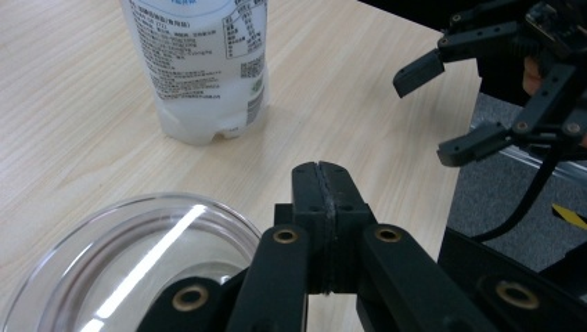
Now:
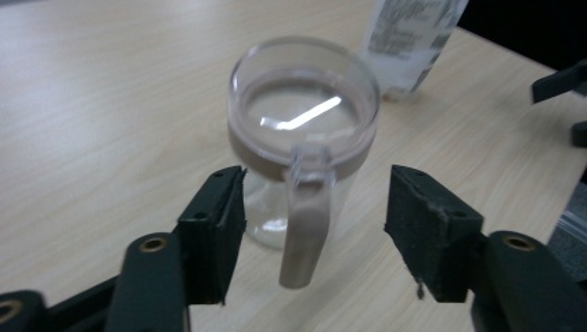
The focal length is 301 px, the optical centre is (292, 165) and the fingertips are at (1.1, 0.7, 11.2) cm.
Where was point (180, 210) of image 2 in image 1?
out of view
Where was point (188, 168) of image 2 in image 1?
out of view
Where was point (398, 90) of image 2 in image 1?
[228, 131]
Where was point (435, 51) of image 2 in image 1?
[252, 79]
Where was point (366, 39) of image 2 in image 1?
[150, 81]
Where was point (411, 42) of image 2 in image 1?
[210, 78]
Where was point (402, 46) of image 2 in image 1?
[200, 85]
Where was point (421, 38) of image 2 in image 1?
[220, 72]
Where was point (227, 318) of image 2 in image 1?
out of view
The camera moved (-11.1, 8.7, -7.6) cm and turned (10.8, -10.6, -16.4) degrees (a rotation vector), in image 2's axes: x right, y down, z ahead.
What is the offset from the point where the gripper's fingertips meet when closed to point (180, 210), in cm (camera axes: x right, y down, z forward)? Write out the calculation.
Same point in image 1: out of view, so can't triangulate
Depth by eye ≈ 21.4 cm
Right of the camera = (x − centre x) × depth / focal length = (180 − 292) × 21.4 / 301 = -8.0 cm
Down from the camera = (y − centre y) × depth / focal length = (210 − 165) × 21.4 / 301 = 3.2 cm
Offset = (right, down, depth) − fingertips = (-8.0, 3.2, 21.4) − (1.1, 0.7, 11.2) = (-9.1, 2.5, 10.2) cm
If I closed now, would that point be between the fingertips? no
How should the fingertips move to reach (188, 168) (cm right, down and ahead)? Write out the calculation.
Same point in image 1: out of view, so can't triangulate
Depth by eye ≈ 24.0 cm
Right of the camera = (x − centre x) × depth / focal length = (188 − 292) × 24.0 / 301 = -8.3 cm
Down from the camera = (y − centre y) × depth / focal length = (168 − 165) × 24.0 / 301 = 0.2 cm
Offset = (right, down, depth) − fingertips = (-8.3, 0.2, 24.0) − (1.1, 0.7, 11.2) = (-9.4, -0.5, 12.8) cm
If I closed now, would that point be between the fingertips? no
